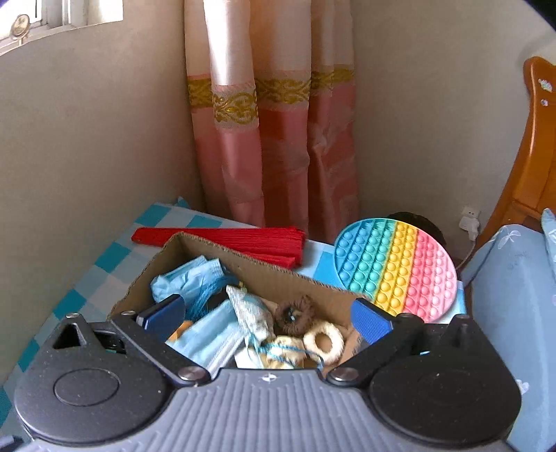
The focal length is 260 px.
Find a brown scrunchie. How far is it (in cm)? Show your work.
Pixel: (298, 327)
Opposite edges: (278, 327), (314, 310)
Size in pixels = sqrt((314 - 278)^2 + (327 - 310)^2) = 40 px
Real size: about 4.2 cm
Distance = focal length * real size / size in pixels = 260 * 4.2 / 40 = 27.3 cm
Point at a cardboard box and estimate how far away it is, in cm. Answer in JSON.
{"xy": [273, 283], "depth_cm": 27.5}
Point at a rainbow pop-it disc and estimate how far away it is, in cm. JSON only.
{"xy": [391, 261], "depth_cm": 34.4}
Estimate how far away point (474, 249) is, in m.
0.822
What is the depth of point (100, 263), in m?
0.360
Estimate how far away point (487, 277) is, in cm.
65.0
